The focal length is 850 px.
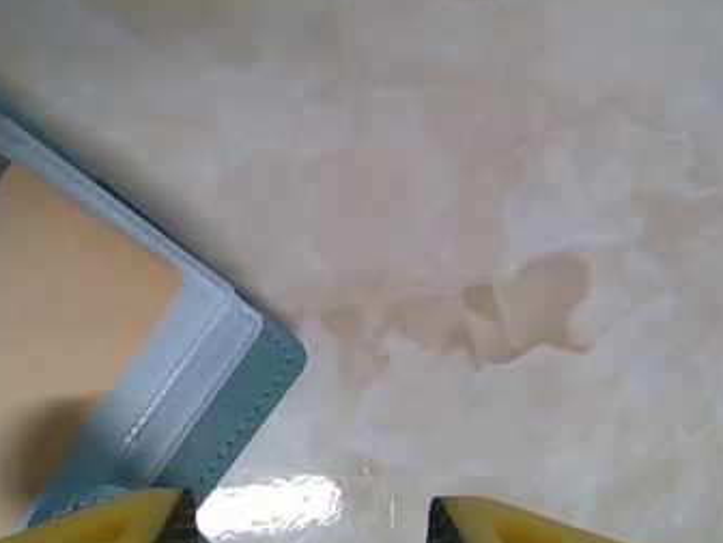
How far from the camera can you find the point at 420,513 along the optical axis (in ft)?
0.680

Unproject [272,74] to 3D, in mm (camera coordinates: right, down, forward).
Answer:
(-17, -38, 160)

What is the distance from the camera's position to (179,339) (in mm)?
149

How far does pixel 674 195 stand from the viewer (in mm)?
227

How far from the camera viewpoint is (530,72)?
0.632 feet

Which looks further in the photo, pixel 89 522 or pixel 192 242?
pixel 192 242

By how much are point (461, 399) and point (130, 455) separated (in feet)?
0.275

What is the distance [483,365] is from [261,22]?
0.097 metres

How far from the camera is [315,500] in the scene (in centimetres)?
19.0

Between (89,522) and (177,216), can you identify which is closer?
(89,522)

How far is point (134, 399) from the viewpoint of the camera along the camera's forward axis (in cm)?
14.9

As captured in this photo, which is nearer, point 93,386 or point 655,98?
point 93,386

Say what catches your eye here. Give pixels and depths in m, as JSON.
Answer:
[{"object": "holder", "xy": [257, 358], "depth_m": 0.165}]

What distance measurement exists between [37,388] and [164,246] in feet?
0.104

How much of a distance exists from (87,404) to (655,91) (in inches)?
6.11

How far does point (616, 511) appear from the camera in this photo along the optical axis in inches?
9.64

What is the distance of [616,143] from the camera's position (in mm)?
212

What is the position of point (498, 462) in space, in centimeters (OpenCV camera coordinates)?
(3.4, 4.7, 21.6)
